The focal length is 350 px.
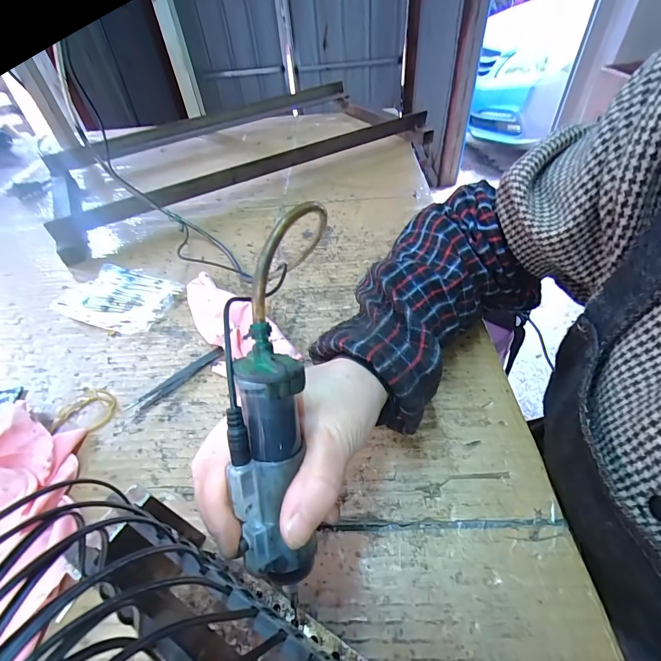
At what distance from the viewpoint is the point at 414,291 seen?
27.0 centimetres

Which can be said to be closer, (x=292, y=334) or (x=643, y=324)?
(x=643, y=324)

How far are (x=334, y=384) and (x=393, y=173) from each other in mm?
525

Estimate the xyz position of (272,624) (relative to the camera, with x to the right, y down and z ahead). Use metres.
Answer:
(-0.019, 0.097, 0.116)

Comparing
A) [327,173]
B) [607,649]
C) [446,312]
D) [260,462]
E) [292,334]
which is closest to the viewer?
[260,462]

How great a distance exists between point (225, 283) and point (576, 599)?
0.413 meters

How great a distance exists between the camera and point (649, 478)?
17.1cm

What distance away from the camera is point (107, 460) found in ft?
0.924

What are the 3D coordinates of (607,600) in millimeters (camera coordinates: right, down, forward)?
(155, 151, 196)

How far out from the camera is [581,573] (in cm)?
21.0

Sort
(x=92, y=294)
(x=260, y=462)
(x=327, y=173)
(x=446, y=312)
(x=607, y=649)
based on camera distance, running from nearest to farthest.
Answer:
(x=260, y=462) < (x=607, y=649) < (x=446, y=312) < (x=92, y=294) < (x=327, y=173)

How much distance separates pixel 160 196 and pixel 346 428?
0.493 metres

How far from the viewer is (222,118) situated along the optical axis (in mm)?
803

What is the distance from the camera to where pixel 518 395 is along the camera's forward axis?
1.187m

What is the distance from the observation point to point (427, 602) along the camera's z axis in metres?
0.205

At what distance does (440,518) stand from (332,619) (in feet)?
0.293

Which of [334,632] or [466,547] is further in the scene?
[466,547]

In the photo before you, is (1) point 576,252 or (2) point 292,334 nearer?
(1) point 576,252

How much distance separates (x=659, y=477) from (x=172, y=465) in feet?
0.995

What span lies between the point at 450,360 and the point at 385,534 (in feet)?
0.522

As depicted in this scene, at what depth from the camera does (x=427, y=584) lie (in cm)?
21.1

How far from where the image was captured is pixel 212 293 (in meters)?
0.379

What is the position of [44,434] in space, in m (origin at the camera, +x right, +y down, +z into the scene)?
(-0.221, 0.081, 0.271)
